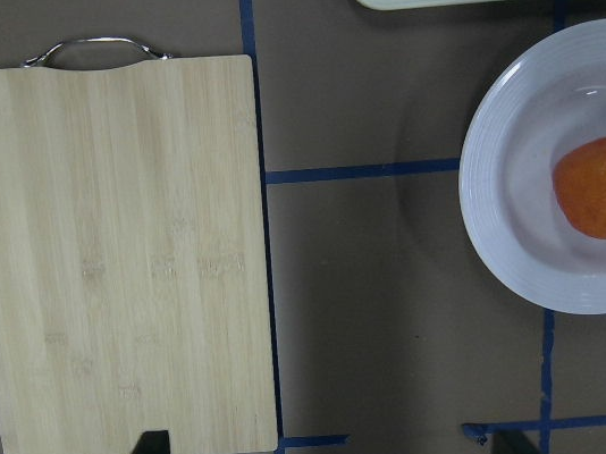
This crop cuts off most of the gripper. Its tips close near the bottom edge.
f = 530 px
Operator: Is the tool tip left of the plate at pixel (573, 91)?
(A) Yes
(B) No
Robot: (A)
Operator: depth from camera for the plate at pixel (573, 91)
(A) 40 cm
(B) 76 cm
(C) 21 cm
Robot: (A)
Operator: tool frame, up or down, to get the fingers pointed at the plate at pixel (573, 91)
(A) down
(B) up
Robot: (B)
